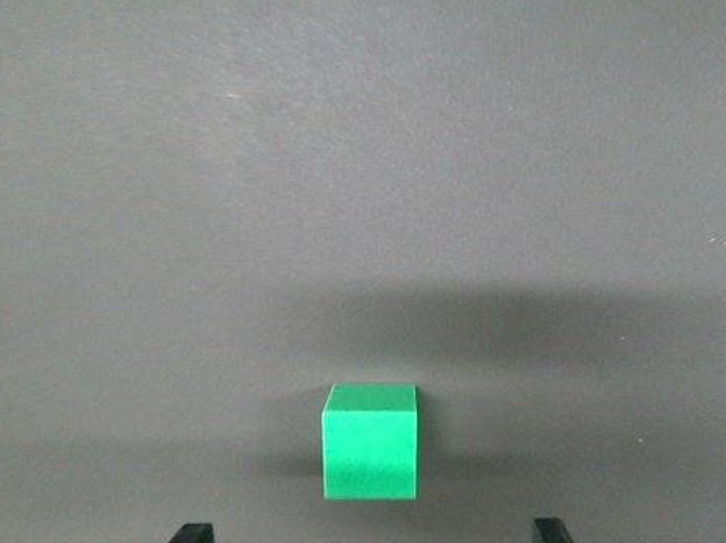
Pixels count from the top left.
the green cube width, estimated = 3 centimeters
